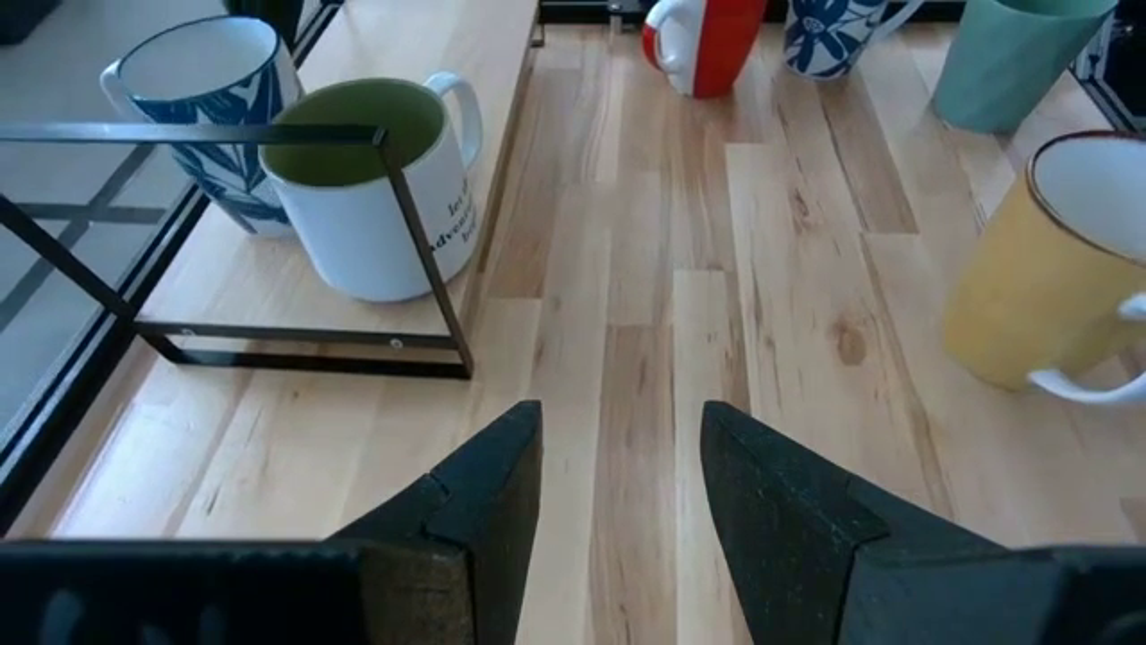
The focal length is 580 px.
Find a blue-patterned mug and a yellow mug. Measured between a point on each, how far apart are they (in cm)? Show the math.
Blue-patterned mug: at (208, 72), depth ≈ 31.3 cm
Yellow mug: at (1044, 316), depth ≈ 28.5 cm
Difference in the image plane ≈ 45.3 cm
Depth difference = 31.3 − 28.5 = 2.8 cm
Distance = √(difference in the image plane² + depth difference²) = √(45.3² + 2.8²) = 45.4 cm
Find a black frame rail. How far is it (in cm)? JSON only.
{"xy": [38, 133], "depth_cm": 23.0}
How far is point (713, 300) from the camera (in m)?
0.387
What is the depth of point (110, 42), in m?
2.526
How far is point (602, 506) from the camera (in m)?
0.308
